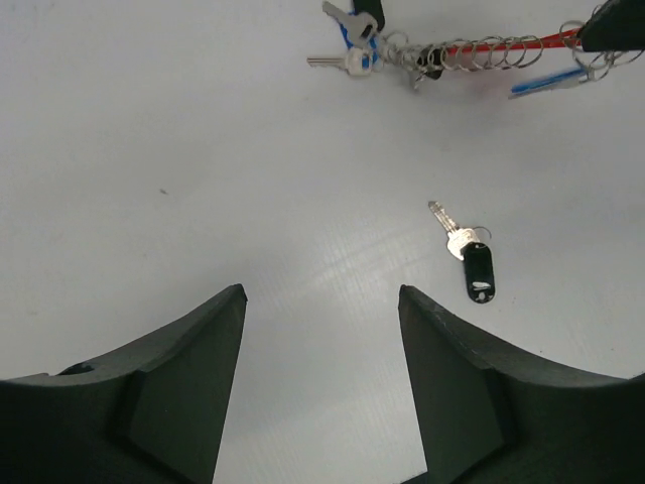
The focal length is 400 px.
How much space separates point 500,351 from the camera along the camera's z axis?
8.4cm

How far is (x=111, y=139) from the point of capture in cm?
30.3

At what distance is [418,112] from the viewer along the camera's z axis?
320 mm

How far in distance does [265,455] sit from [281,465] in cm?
1.4

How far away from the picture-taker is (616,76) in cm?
33.5

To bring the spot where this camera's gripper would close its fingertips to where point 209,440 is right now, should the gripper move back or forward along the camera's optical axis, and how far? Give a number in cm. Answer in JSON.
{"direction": "back", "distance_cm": 4.3}

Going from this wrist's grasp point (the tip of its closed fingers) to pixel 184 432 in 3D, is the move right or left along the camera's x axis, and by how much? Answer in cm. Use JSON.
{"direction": "left", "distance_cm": 3.0}

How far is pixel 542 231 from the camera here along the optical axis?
0.318 meters

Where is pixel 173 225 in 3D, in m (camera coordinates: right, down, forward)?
(-0.115, -0.017, 0.300)

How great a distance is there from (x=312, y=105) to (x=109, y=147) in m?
0.161

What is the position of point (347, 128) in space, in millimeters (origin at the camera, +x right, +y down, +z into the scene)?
(18, -95, 315)

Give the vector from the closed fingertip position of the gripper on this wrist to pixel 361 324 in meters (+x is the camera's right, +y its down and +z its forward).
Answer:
(0.030, 0.041, 0.153)

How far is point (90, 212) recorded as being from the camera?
0.976 feet

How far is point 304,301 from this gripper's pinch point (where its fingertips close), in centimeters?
15.4

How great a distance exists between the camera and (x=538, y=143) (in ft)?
1.065

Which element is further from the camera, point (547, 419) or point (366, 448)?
point (366, 448)

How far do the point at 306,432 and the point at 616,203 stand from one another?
12.22 inches

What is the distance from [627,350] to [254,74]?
0.372m

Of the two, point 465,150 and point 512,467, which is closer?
point 512,467

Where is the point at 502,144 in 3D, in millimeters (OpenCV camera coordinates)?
(146, -85, 322)

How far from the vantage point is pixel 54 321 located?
0.289 m

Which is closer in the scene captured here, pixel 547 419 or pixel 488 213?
pixel 547 419

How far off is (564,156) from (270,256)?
0.255 metres

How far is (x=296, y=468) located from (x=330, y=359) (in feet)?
0.272

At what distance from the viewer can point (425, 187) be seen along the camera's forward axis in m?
0.315
